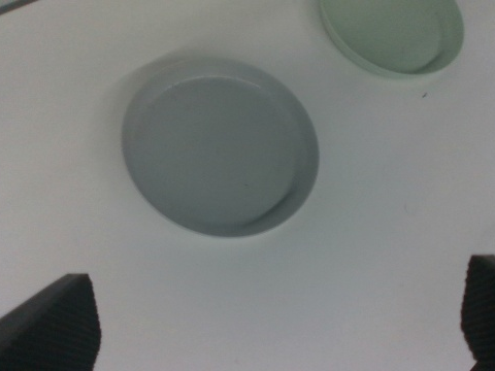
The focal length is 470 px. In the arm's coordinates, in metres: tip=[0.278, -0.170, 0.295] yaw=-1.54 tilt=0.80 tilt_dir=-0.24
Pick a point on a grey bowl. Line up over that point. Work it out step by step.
Grey bowl: at (220, 146)
Going straight down, the gripper lands at: (181, 355)
Offset right in the picture ≈ 0.032 m
Offset up in the picture ≈ 0.187 m
Picture right, in the arm's axes = (cos(yaw), sin(yaw)) = (cos(-1.54), sin(-1.54)) = (0.031, -1.000)
Picture up, in the arm's axes = (-sin(yaw), cos(yaw)) = (1.000, 0.031)
Move = offset right · picture right + offset up · picture up = 0.032 · (0.031, -1.000) + 0.187 · (1.000, 0.031) = (0.188, -0.026) m
New position = tip + move = (0.278, -0.170) + (0.188, -0.026) = (0.466, -0.196) m
Distance to move = √(0.188² + (-0.026)²) = 0.190 m
Lined up to begin with (within 0.02 m)? 0.190 ≥ 0.02, so no
